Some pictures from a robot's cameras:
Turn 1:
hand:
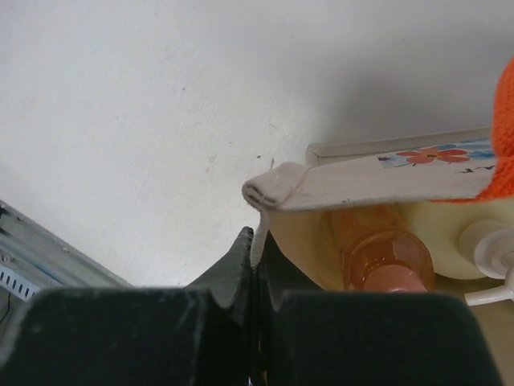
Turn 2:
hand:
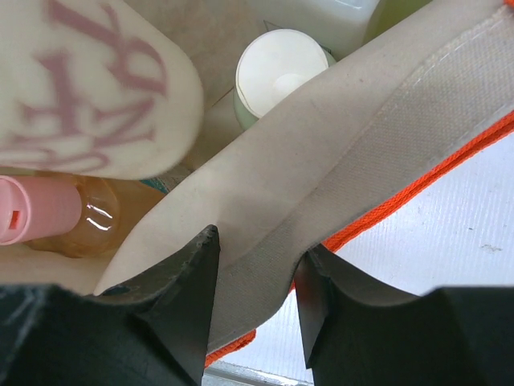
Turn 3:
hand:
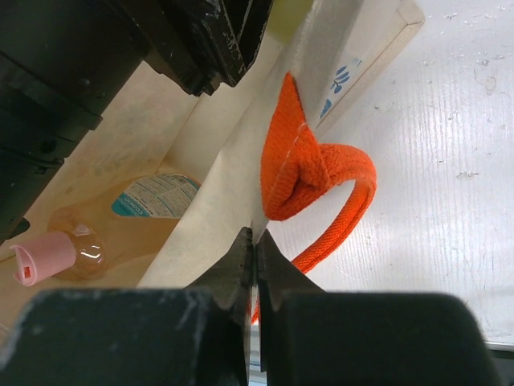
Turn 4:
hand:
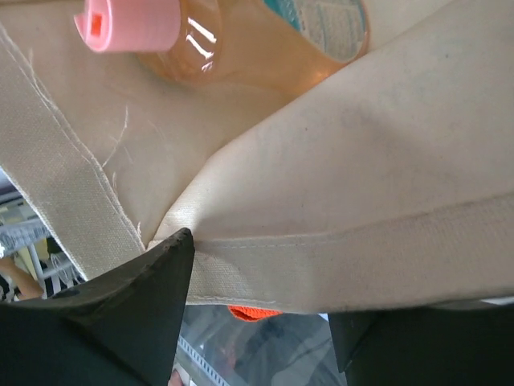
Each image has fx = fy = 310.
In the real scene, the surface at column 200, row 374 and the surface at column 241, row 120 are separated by sixty-one centimetres, point to point.
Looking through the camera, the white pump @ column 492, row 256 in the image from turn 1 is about twenty-six centimetres away.
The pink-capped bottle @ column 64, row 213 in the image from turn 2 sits fifteen centimetres from the camera.
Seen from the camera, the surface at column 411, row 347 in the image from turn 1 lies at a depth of three centimetres.
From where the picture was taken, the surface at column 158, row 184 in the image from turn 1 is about thirty-seven centimetres away.
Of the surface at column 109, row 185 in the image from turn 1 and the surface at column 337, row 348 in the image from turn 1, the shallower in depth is the surface at column 337, row 348 in the image from turn 1.
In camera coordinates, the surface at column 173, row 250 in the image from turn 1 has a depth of thirty-nine centimetres.
